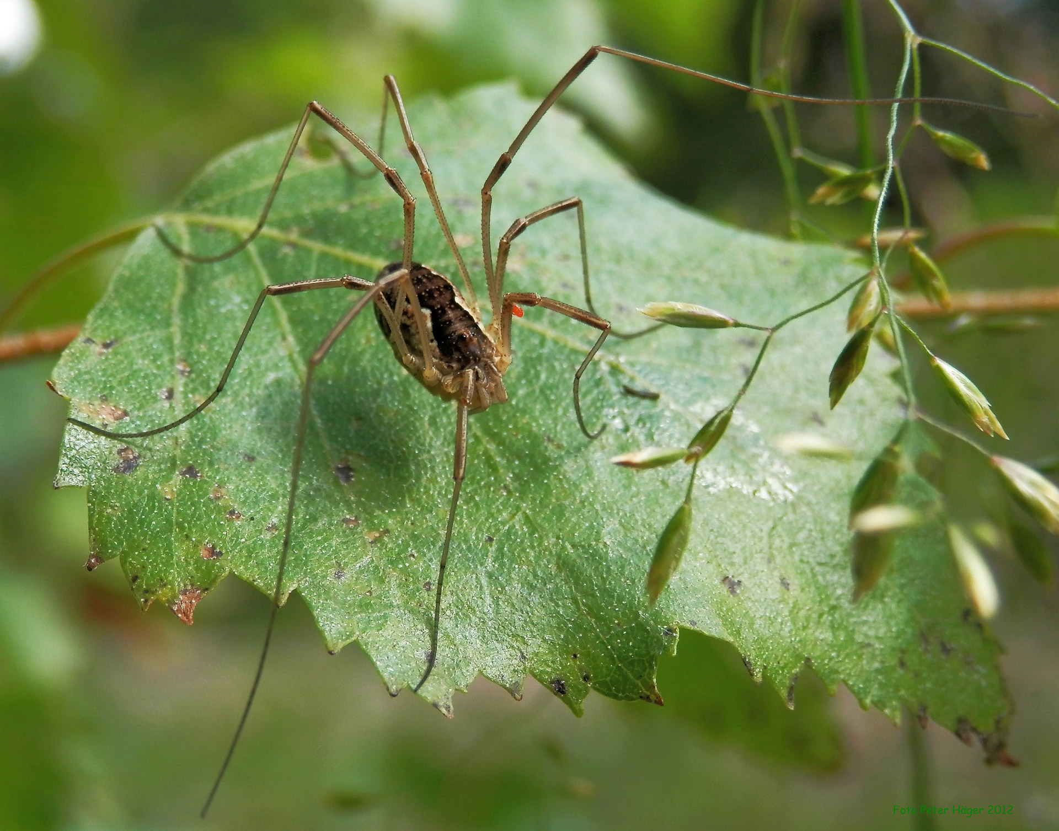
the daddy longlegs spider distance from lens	5.6 centimetres
